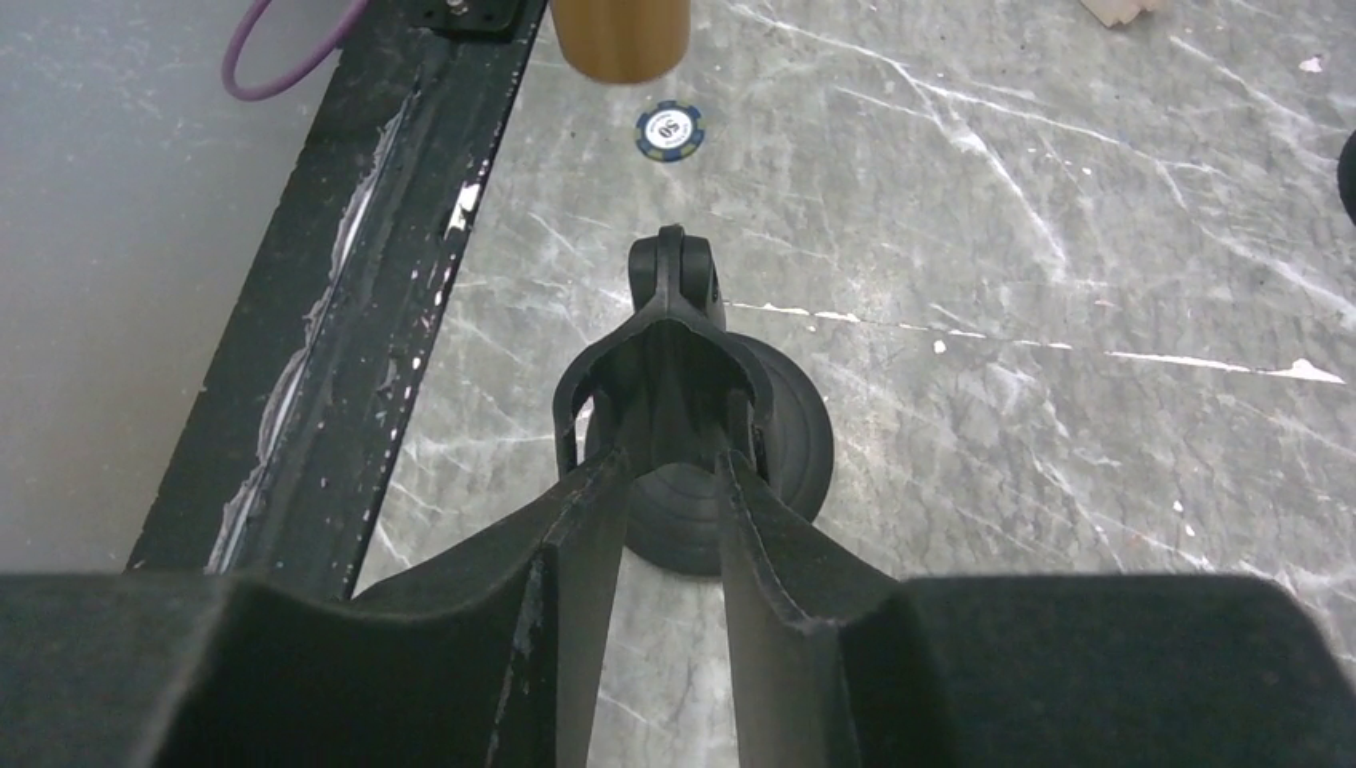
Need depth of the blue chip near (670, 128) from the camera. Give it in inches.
The blue chip near (670, 128) sits about 15.5 in away.
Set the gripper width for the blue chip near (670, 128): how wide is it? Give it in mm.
I'd put it at 39 mm.
